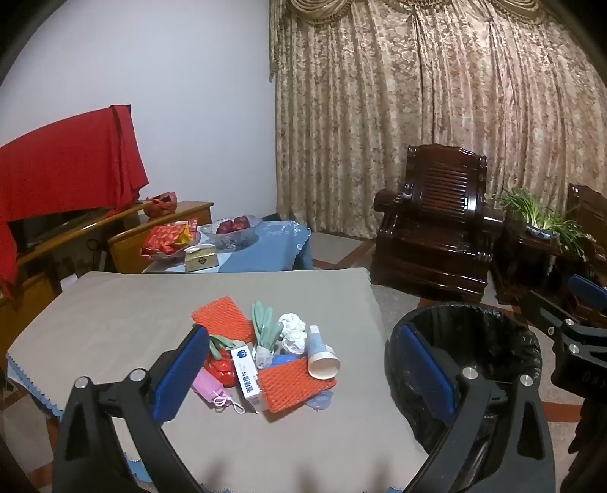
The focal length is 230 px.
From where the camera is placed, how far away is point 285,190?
2713mm

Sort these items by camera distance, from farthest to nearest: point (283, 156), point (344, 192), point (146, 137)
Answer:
point (283, 156) > point (344, 192) > point (146, 137)

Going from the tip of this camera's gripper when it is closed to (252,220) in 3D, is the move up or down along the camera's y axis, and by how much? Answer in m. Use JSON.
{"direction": "up", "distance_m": 0.205}

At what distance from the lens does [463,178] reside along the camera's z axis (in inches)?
56.43

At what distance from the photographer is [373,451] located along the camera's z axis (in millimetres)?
231

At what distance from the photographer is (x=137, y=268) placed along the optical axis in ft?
3.911

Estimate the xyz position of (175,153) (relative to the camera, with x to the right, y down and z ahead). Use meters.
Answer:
(-1.071, -0.873, 1.583)

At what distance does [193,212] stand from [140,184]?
44.7 cm

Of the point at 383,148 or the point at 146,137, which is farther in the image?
the point at 383,148

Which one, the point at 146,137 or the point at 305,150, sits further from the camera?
the point at 305,150

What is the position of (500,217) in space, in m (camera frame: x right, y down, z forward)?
(1.093, -0.230, 0.934)

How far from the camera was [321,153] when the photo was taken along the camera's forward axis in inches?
89.64

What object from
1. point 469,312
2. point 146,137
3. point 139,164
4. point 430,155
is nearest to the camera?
point 469,312

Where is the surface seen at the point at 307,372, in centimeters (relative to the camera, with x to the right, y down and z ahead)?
(0.6, 17.9, 33.5)

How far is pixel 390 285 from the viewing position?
1512 mm

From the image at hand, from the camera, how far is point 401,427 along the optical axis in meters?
0.259

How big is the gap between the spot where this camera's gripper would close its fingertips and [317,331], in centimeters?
26.1

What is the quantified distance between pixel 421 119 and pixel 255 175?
1.788 metres

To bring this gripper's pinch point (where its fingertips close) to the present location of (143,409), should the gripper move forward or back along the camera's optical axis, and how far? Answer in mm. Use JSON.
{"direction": "back", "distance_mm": 81}

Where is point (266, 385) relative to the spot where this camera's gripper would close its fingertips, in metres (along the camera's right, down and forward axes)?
(-0.051, 0.140, 0.153)

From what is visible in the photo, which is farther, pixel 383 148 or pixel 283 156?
pixel 283 156

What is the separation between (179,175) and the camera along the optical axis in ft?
5.512

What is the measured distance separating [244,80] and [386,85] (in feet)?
4.788

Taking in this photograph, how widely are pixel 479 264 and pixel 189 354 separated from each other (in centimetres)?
144.7

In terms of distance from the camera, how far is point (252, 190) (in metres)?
2.436

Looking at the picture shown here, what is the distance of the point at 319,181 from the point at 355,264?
3.563 ft

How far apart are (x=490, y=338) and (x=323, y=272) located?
0.524 metres
